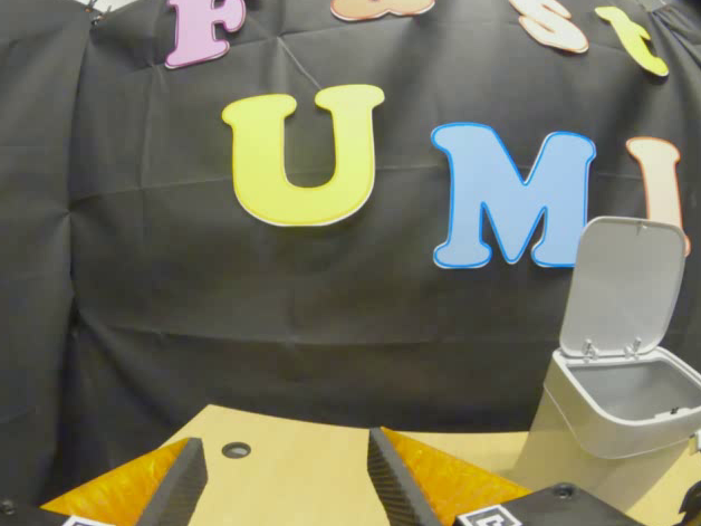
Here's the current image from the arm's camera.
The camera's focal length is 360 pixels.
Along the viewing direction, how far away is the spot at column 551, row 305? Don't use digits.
six hundred thirty-three millimetres

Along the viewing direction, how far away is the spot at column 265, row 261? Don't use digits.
seven hundred twenty-eight millimetres

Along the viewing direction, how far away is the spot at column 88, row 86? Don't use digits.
seven hundred thirty-four millimetres

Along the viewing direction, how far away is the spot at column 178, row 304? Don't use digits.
seven hundred forty-nine millimetres

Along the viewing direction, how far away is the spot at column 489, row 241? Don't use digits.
six hundred seventy-five millimetres

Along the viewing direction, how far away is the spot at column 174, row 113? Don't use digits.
seven hundred fifty-three millimetres

